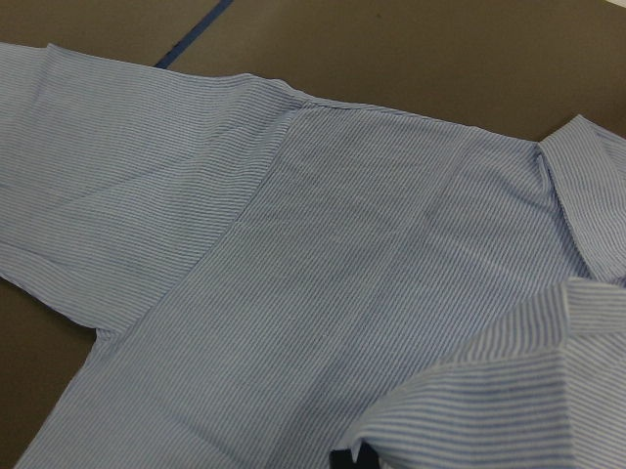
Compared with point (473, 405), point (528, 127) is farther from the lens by 0.167 m.
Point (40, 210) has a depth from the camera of 0.330 m.
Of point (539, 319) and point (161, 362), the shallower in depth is point (539, 319).
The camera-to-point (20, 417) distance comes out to 0.279 m.
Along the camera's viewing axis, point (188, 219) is 0.321 m out.
